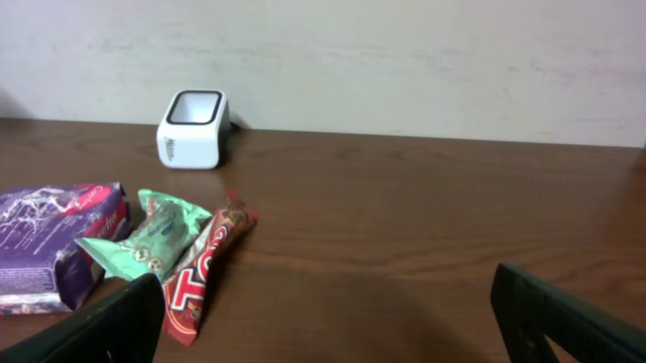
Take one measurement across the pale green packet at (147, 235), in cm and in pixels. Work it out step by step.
Physical size ~ 10.7 cm
Endpoints: (106, 271), (187, 202)
Apparent size = sqrt((187 - 106)**2 + (271 - 202)**2) = 106 px
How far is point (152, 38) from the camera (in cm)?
55.0
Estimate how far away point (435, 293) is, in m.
0.30
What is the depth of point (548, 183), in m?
0.47
